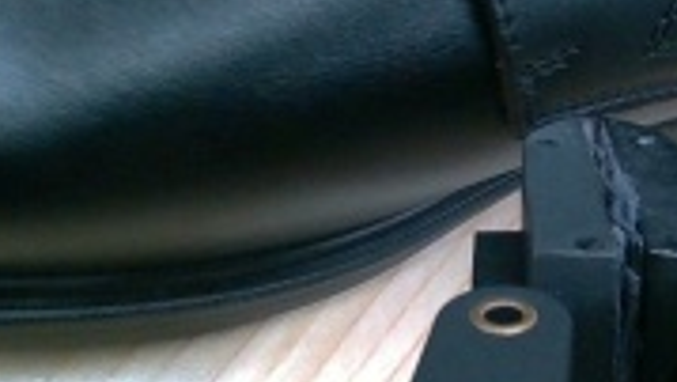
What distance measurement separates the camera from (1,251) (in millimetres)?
134

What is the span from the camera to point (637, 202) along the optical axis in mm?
86

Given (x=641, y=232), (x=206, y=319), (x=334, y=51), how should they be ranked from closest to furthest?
(x=641, y=232) → (x=334, y=51) → (x=206, y=319)

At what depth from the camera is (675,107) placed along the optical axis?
0.152 meters

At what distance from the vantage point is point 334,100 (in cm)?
13.1

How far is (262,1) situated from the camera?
0.420 ft

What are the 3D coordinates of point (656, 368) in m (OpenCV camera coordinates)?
(0.033, 0.018, 0.081)

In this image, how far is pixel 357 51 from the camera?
0.425ft

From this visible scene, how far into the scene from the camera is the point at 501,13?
12.9 cm

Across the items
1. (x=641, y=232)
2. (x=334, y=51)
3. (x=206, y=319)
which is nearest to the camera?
(x=641, y=232)

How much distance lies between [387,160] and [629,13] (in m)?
0.048

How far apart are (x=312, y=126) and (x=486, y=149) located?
0.104ft

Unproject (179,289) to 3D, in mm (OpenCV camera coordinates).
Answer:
(-25, 16, 145)

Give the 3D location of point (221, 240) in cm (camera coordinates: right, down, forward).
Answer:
(-1.8, 0.8, 14.2)

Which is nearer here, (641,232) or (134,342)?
(641,232)

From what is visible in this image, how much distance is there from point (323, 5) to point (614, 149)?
5.3 cm

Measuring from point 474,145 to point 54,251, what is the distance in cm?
6.8

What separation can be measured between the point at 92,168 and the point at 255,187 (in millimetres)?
23

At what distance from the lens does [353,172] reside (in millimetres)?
139

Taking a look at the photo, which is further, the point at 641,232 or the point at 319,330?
the point at 319,330

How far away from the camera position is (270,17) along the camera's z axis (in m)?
0.128

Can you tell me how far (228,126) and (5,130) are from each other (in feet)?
0.096

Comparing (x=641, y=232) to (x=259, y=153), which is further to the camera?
(x=259, y=153)
